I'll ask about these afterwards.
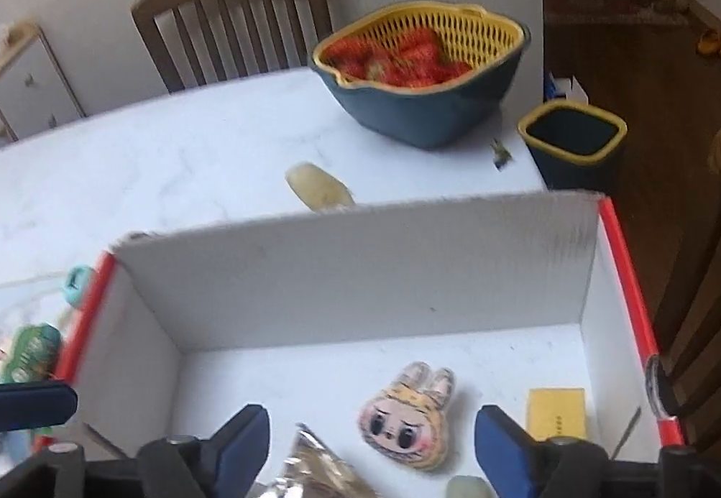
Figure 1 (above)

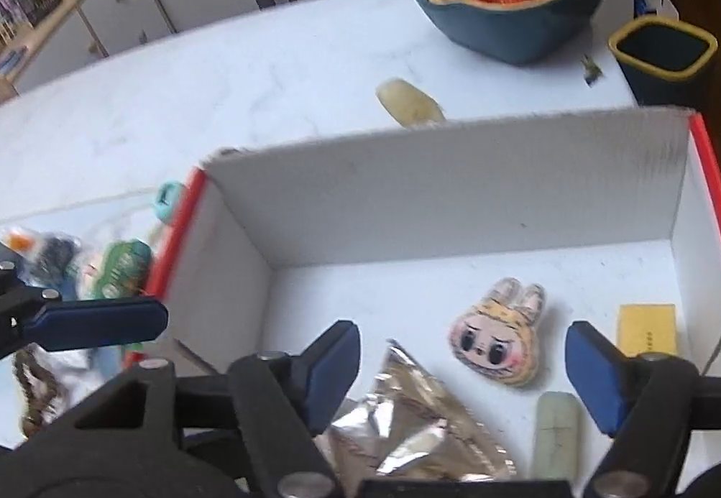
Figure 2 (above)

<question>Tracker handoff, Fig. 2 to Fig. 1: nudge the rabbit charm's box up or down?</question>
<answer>down</answer>
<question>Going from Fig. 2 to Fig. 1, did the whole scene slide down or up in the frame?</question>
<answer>down</answer>
